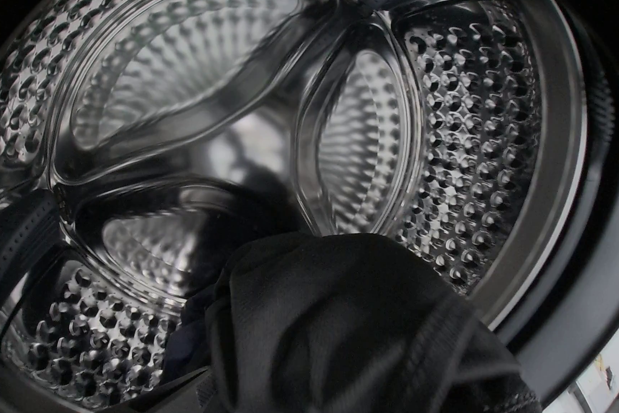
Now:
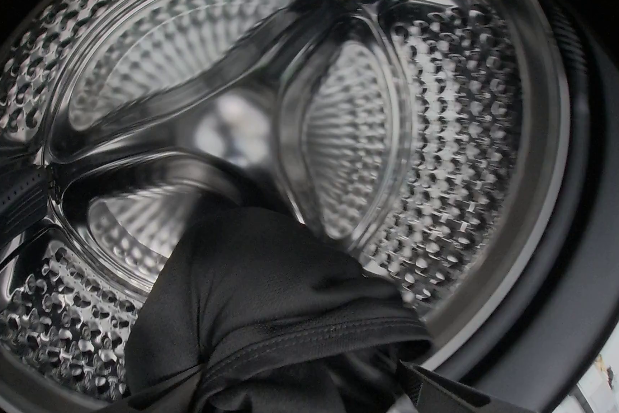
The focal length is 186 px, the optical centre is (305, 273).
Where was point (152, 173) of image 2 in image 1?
[168, 194]
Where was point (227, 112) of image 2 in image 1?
[243, 131]
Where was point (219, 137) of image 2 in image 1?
[235, 158]
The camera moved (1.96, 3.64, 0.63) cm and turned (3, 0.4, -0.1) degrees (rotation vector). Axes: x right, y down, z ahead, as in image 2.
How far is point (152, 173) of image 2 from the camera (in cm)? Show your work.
In image 1: (168, 194)
Lens distortion: too large to triangulate
Estimated depth ≈ 15.0 cm
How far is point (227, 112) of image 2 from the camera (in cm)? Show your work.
In image 1: (243, 131)
Lens distortion: too large to triangulate
Estimated depth ≈ 13.8 cm
